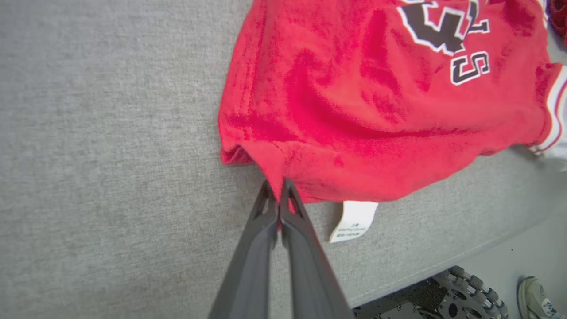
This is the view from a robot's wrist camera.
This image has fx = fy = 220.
### I'm wondering how far the white care tag at pixel <354, 219> is from point <190, 289>. (in cm) Just the number.
10.3

### How far does the white care tag at pixel <354, 219> lie from the point of view of this shot in cm? Just the number.
14.2

### Given point <394, 45> and point <180, 163>, return the one farther from the camera.
point <394, 45>

### Point <312, 169> and point <467, 190>: distance in cm? Just the number.
16.2

### How far does the camera sit from point <312, 169> in cm? Just the number.
11.8

### Judge whether point <195, 84> lies more than 8cm away from the camera.
Yes.

### Along the viewing direction, how far away is point <484, 103> in cm? Just the number.
17.5

### How far is point <180, 163> away from point <484, 103> in cm? Just the number.
23.3

